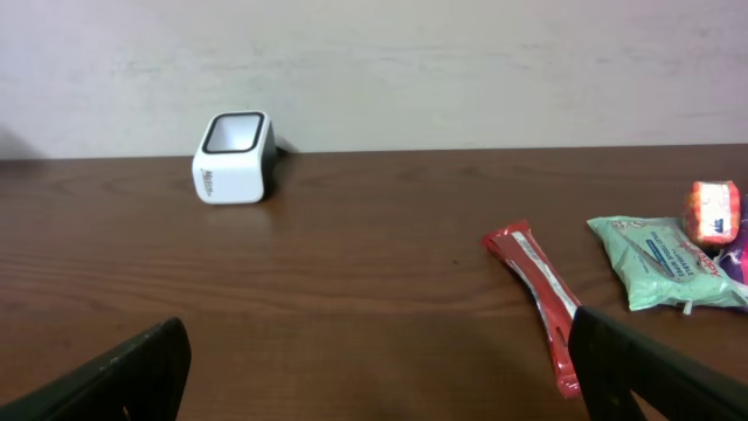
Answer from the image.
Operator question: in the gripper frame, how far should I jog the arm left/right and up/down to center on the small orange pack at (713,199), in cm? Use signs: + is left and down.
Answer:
-30.1, 5.9
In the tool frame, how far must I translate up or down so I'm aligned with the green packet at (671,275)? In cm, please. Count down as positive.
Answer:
11.0
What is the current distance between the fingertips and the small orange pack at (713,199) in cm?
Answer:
38.7
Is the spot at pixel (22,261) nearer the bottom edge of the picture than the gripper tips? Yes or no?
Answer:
no
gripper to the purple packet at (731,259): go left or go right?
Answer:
right
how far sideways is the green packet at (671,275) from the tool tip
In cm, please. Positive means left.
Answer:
-25.1
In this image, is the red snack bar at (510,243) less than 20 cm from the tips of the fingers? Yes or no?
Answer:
no
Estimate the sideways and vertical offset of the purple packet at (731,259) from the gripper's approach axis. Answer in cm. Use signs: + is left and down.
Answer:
-29.4, 9.4
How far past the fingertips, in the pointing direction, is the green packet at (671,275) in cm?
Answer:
19.3
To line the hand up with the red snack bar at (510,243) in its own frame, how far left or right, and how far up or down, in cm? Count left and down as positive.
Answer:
-13.6, 11.5
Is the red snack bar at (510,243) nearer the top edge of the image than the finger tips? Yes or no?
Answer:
yes
